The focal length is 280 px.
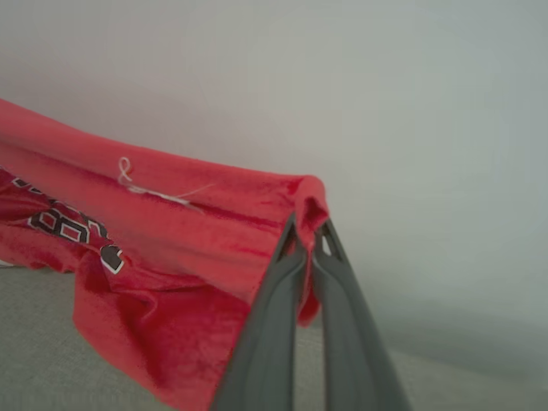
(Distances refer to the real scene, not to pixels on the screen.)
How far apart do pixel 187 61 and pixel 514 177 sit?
0.894 feet

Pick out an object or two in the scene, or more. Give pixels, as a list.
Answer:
- garment (168, 228)

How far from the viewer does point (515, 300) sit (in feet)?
0.934

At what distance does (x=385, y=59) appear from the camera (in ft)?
0.579

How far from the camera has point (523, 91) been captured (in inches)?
6.37

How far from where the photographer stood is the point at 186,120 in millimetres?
255

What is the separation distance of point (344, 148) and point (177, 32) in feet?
0.500

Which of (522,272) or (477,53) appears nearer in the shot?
(477,53)

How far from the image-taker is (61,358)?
21.0 centimetres

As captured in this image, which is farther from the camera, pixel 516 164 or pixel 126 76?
pixel 126 76

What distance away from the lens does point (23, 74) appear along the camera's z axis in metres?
0.278

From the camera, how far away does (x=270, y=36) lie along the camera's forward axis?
0.190 m

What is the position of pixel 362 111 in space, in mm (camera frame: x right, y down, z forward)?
(66, -71, 203)

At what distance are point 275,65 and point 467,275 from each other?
0.283m

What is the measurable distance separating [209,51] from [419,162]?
0.184 metres

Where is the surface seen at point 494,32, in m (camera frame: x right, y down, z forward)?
(0.132, -0.104, 0.148)

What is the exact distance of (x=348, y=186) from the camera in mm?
250
